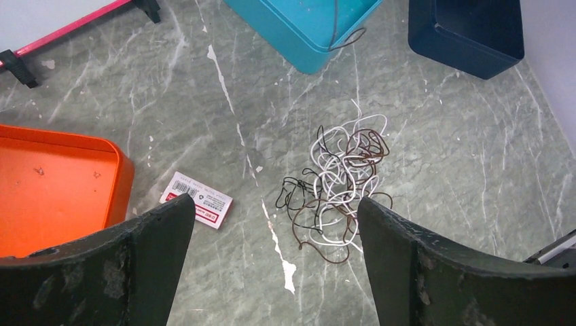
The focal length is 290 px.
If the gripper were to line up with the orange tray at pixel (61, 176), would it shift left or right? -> left
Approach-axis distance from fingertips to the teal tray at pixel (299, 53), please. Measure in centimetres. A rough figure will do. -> 28 centimeters
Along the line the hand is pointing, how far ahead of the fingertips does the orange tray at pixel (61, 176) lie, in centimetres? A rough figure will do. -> 10 centimeters
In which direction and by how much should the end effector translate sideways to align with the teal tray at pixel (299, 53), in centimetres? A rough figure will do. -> right by 2 centimeters
